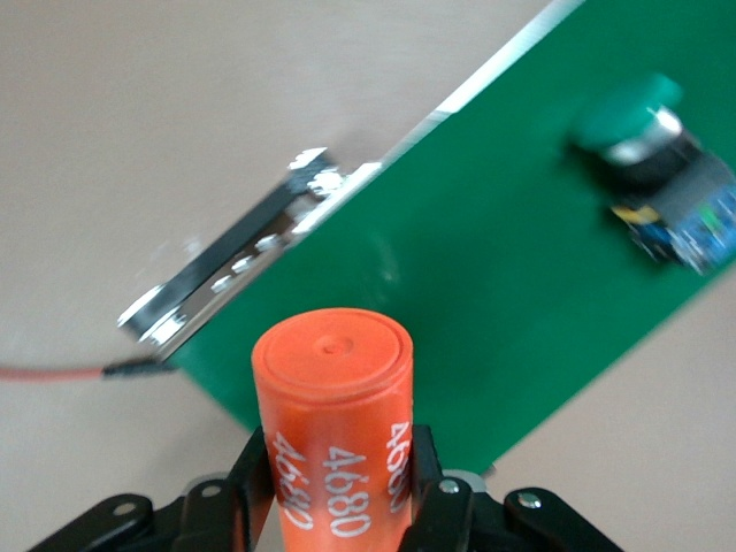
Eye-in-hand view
How far does the point at [139, 209] lie from the point of view of this shot? Answer: approximately 25.4 cm
Using depth, how far is the point at [581, 313] from the point at [542, 66]? Answer: approximately 11.2 cm
distance from the point at [320, 488] to the point at [491, 278]? Answer: approximately 12.2 cm
Please compute the straight-line distance between the point at [682, 353] and the point at [139, 209]. Answer: approximately 36.0 cm
Along the viewing direction, how far away is the point at [682, 353]? Answer: approximately 30.2 cm
Of the point at [320, 488] and the point at [542, 66], which one is farther from the camera? Answer: the point at [542, 66]
what depth is the point at [491, 278] at Answer: approximately 20.5 cm
